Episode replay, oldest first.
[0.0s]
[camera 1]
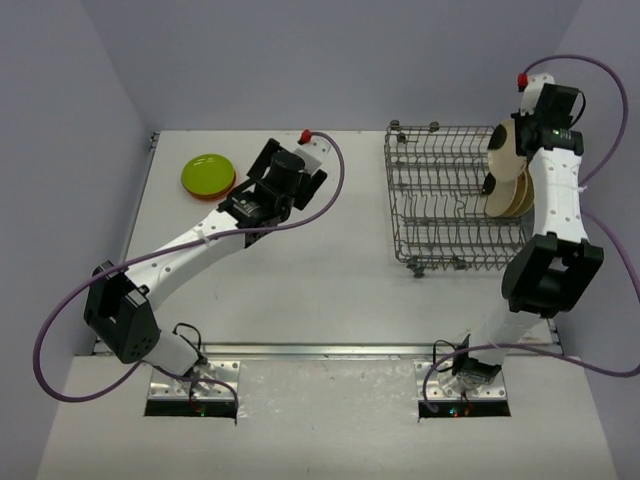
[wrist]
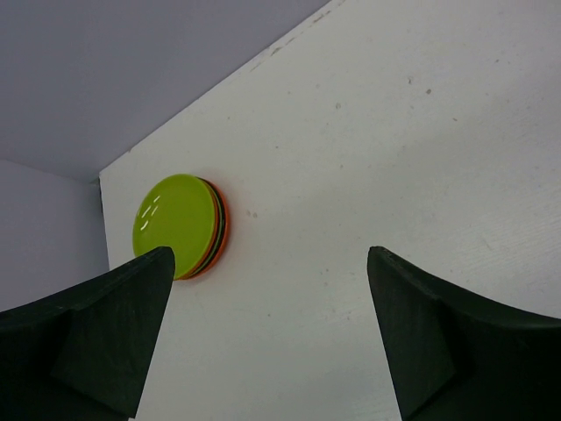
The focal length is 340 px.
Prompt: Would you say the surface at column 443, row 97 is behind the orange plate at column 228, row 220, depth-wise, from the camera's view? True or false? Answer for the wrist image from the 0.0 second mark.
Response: False.

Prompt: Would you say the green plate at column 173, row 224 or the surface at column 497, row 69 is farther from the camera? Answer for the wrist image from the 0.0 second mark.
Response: The green plate at column 173, row 224.

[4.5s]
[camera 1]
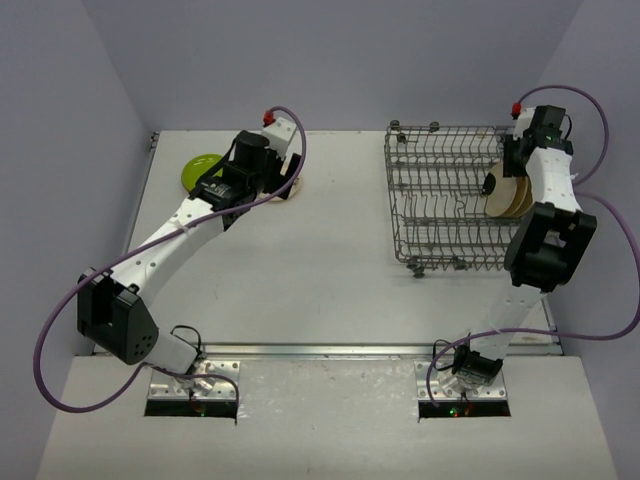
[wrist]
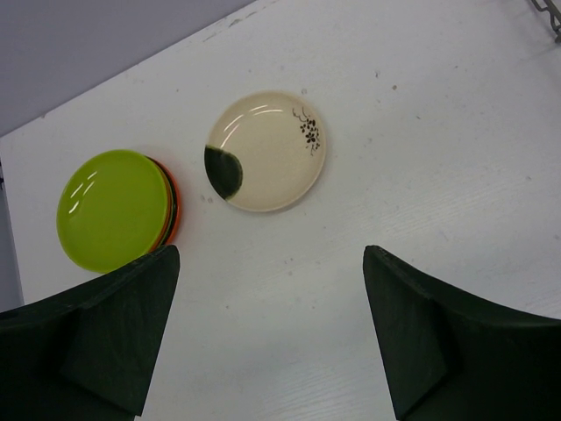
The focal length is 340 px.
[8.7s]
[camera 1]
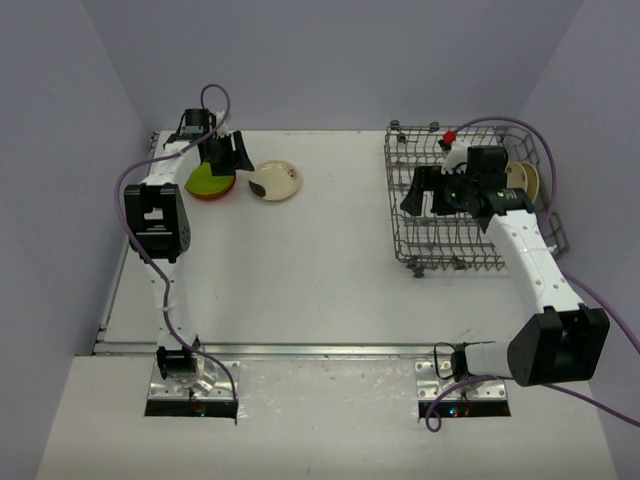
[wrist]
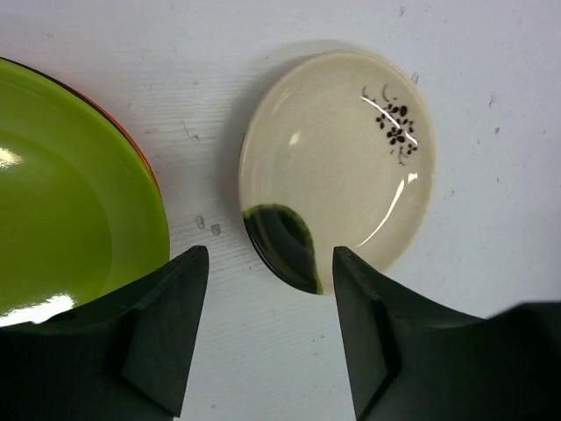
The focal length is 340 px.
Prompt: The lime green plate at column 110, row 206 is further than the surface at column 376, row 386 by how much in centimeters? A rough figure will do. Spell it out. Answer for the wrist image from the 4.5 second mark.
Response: Eight centimetres.

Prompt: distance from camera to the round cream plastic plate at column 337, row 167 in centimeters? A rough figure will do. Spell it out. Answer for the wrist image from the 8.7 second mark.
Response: Twenty-four centimetres.

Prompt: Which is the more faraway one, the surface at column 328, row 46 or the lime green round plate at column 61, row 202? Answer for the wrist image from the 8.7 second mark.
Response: The surface at column 328, row 46.

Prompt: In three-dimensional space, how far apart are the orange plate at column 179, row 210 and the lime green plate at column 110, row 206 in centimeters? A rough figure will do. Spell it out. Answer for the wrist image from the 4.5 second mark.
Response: Nine centimetres.

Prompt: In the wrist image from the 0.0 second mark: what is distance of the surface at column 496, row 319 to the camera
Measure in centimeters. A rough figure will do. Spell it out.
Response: Seven centimetres.

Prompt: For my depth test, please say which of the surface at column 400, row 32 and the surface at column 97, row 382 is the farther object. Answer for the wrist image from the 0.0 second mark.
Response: The surface at column 400, row 32.

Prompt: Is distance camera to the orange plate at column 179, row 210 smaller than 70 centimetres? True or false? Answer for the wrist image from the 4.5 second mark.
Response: True.

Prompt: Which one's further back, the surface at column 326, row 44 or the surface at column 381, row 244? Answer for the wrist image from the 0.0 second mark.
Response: The surface at column 326, row 44.

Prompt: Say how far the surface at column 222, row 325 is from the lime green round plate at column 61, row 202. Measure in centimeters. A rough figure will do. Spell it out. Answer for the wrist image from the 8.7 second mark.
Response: Thirteen centimetres.

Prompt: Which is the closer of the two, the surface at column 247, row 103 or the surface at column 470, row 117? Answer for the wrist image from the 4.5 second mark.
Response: The surface at column 470, row 117.

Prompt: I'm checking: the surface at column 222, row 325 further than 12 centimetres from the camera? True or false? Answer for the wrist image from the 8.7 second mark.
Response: True.

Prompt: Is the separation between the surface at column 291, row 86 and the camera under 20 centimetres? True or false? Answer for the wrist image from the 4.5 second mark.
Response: False.

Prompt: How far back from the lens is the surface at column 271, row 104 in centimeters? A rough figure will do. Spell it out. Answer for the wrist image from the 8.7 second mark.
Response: Twenty centimetres.

